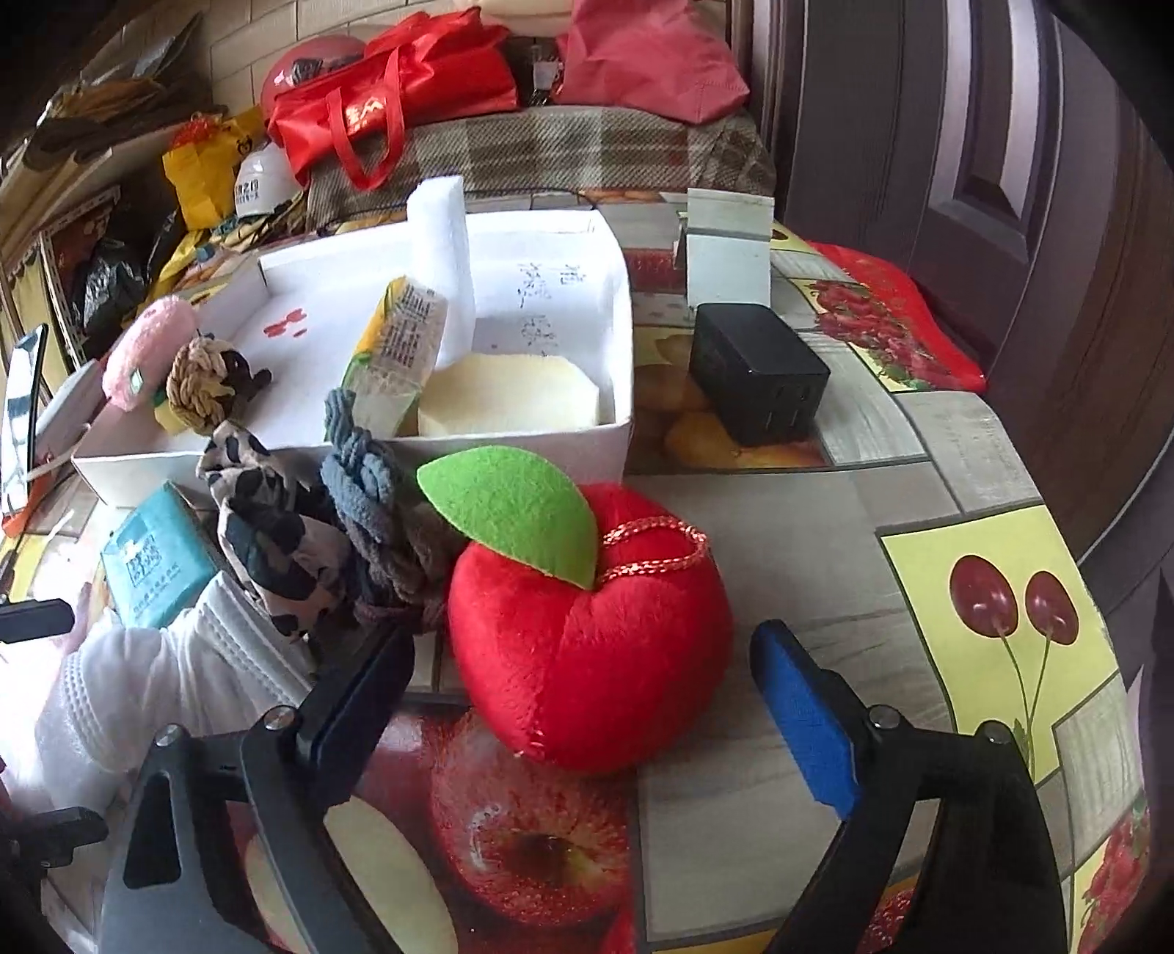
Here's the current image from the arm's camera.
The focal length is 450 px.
Prompt: How much length does the green felt leaf at 507,498 have?
Response: 4.2 centimeters

Prompt: Measure the straight-line distance from the red plush ball at 585,680 to the pale sponge at 486,392.
Response: 11.2 centimeters

Prompt: How far apart are the green felt leaf at 507,498 and the white box at 548,273 in real space, point to point?
Response: 25.2 centimeters

